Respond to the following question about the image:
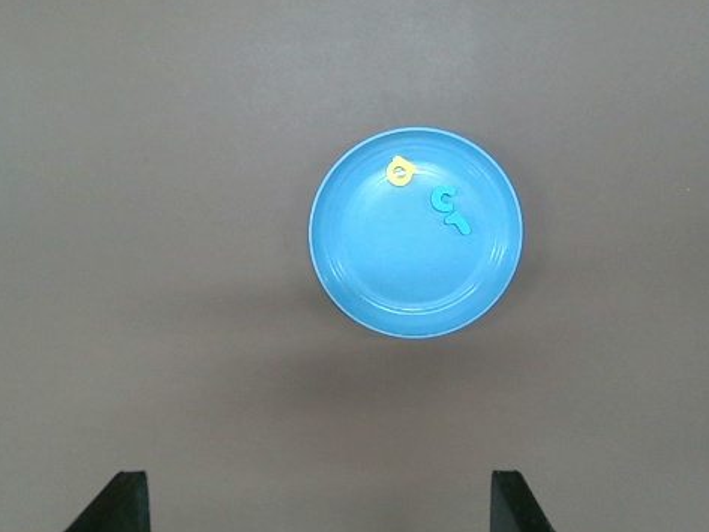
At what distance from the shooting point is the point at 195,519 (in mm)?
631

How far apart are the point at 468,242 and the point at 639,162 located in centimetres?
17.6

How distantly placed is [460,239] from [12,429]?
51.3cm

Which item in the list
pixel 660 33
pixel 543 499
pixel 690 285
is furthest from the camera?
pixel 543 499

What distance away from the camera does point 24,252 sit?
58.3 centimetres

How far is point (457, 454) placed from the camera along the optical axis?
1.980 ft

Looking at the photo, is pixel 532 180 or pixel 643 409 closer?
pixel 532 180

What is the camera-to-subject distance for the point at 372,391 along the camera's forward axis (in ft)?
1.950

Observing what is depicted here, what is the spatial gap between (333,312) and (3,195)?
1.137ft

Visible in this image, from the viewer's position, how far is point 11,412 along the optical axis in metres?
0.617

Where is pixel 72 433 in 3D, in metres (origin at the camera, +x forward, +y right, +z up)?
(0.618, -0.301, -0.179)

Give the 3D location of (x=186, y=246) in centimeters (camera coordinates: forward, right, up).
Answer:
(57.5, -16.6, 1.9)

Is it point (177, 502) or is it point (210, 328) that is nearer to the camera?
point (210, 328)

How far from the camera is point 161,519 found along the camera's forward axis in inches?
24.92

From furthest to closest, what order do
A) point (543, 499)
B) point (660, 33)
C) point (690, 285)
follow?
1. point (543, 499)
2. point (690, 285)
3. point (660, 33)

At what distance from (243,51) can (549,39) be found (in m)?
0.281

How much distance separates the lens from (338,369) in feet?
1.941

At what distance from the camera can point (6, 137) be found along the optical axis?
0.562 m

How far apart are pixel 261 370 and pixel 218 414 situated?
68 millimetres

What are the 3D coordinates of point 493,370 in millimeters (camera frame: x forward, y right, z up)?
(585, 141, -106)

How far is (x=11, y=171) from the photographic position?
0.568 m

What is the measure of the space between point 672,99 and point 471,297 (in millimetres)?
259
